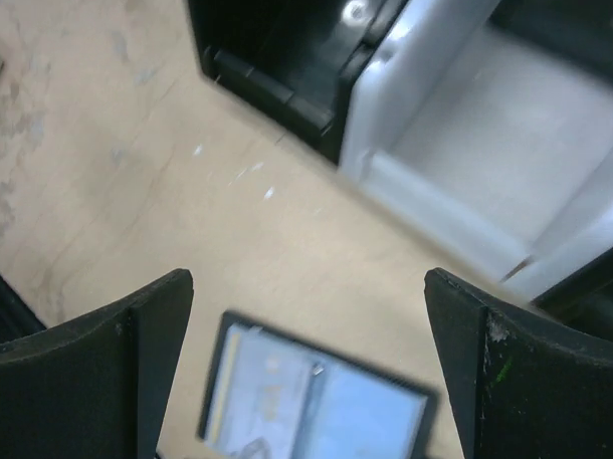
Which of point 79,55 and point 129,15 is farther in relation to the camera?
point 79,55

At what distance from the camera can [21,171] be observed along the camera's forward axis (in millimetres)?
386

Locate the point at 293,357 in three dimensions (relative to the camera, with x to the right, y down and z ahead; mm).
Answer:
(-8, 86, 265)

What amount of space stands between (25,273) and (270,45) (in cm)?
32.1

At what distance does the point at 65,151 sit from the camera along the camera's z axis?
1.187 feet

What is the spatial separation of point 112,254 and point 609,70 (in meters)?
0.367

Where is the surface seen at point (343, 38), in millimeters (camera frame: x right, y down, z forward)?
(24, -124, 258)

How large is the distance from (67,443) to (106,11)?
377mm

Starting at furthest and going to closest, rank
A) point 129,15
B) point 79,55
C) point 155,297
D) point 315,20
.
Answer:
point 79,55 > point 129,15 > point 315,20 > point 155,297

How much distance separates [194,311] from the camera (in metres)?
0.306

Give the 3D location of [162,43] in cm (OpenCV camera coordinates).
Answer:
(-11.6, -15.0, 32.0)

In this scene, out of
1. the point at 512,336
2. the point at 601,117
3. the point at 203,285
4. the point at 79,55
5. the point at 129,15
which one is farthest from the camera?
the point at 79,55

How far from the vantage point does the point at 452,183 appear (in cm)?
23.2

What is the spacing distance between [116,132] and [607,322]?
0.363 meters

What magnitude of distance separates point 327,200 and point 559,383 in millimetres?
204

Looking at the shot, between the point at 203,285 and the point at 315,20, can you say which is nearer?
the point at 315,20

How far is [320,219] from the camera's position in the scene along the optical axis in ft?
0.875

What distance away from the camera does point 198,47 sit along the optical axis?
24.3 cm

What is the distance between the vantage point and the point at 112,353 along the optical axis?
0.090 m

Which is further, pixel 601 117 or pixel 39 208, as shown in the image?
pixel 39 208

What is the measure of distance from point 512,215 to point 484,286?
0.143 ft

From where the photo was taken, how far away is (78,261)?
35.5cm

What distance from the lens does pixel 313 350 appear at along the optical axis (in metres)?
0.264
